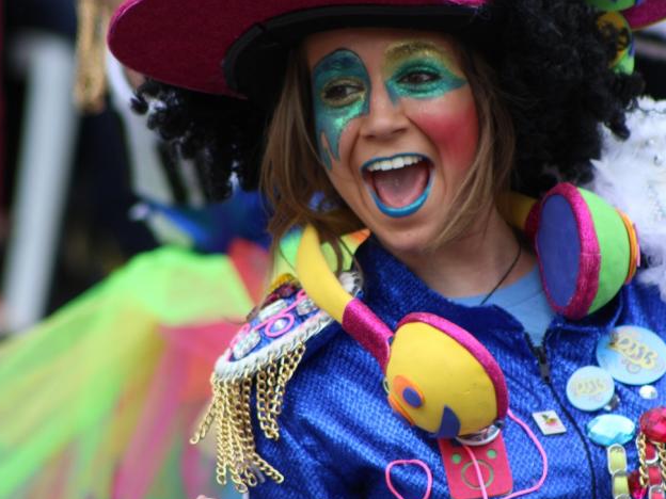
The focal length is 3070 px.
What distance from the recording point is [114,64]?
678 cm

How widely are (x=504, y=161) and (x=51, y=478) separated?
2284 mm

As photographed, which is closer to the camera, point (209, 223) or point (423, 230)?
point (423, 230)

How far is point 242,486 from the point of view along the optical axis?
14.6ft

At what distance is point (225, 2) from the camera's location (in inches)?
174

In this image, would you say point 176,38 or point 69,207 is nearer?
point 176,38

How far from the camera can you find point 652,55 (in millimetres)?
7412

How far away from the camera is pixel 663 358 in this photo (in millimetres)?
4644

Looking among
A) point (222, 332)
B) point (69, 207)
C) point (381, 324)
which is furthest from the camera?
point (69, 207)

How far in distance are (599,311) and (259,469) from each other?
0.65 metres

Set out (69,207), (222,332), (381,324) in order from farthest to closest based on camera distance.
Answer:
(69,207) > (222,332) > (381,324)

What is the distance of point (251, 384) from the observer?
4493 millimetres

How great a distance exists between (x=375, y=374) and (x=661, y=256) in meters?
0.58

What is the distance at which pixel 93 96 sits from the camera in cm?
761

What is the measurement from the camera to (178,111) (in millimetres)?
5065

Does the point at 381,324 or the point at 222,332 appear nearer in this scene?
the point at 381,324

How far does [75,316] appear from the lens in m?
7.31

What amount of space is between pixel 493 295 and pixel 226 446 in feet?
1.87

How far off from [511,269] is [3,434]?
2.32m

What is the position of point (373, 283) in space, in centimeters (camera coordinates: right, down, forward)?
(6, 5, 472)

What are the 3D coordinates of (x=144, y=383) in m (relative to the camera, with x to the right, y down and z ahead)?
(-0.42, 0.30, 6.85)

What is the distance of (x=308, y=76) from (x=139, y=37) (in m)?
0.27

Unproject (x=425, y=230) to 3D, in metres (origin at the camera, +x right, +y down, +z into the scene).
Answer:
(0.14, -0.03, 4.53)
